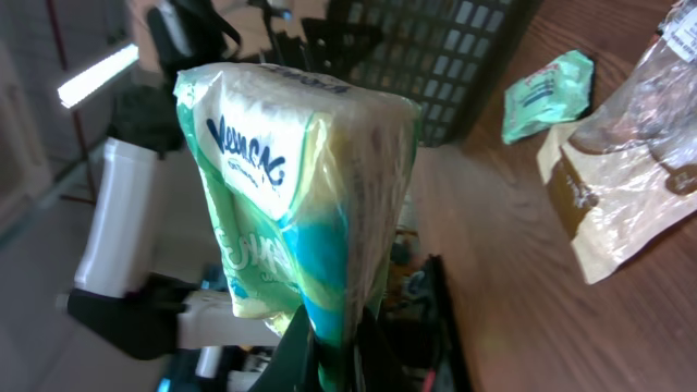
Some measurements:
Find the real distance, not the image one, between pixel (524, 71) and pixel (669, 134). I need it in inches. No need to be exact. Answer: About 10 inches
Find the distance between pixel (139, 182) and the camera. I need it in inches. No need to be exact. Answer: About 15 inches
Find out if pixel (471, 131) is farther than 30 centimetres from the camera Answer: Yes
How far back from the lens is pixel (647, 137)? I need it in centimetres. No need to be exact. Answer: About 25 centimetres
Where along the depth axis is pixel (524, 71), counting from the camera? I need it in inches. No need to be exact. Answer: About 18 inches
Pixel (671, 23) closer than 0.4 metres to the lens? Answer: Yes
